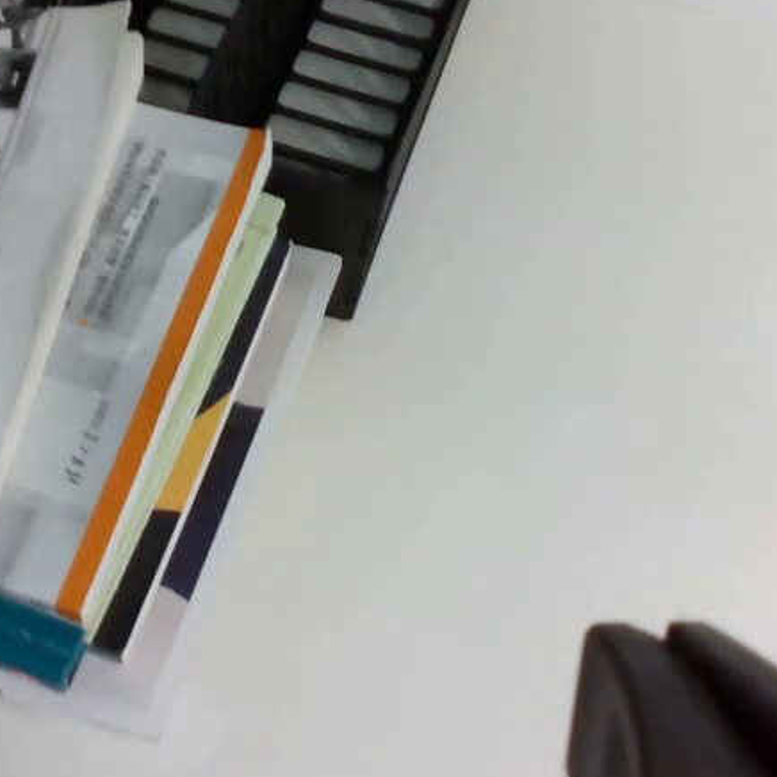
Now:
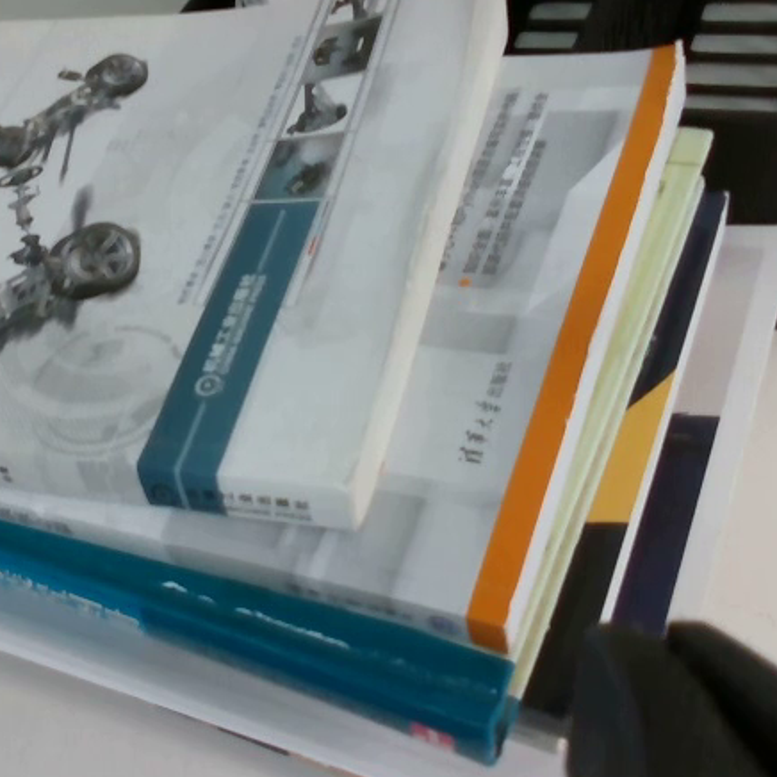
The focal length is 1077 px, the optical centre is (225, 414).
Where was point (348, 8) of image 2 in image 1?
[7, 32]
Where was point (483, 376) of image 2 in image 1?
[89, 410]
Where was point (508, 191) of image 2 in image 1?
[125, 242]
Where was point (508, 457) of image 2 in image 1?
[98, 480]
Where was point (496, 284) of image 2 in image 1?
[106, 328]
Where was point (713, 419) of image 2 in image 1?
[259, 410]
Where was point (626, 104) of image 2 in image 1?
[222, 178]
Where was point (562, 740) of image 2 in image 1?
[118, 666]
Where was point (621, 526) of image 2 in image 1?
[176, 513]
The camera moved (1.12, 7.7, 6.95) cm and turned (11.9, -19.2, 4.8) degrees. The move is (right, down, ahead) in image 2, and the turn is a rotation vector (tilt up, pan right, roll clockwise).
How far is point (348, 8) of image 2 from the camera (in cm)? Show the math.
In image 1: (7, 32)
Lens distortion: small
With the camera's turn undone = (7, 32) rotated by (-11.9, 19.2, -4.8) degrees = (354, 278)
Shift in y = 278 - 8 = 270 px
Pixels from centre = 278 - 414 = -136 px
Depth = (focal length * move down - pixels from centre * move ahead) / shift = (1077 * 7.7 - (-136) * 6.95) / 270 = (8292.9 - (-945.2)) / 270 = 9238.1 / 270 = 34.2 cm
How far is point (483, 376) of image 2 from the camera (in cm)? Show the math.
In image 1: (89, 410)
Lens distortion: small
With the camera's turn undone = (89, 410) rotated by (-11.9, 19.2, -4.8) degrees = (466, 637)
Shift in y = 637 - 376 = 261 px
Pixels from centre = 637 - 414 = 223 px
Depth = (focal length * move down - pixels from centre * move ahead) / shift = (1077 * 7.7 - 223 * 6.95) / 261 = (8292.9 - 1549.85) / 261 = 6743.05 / 261 = 25.8 cm
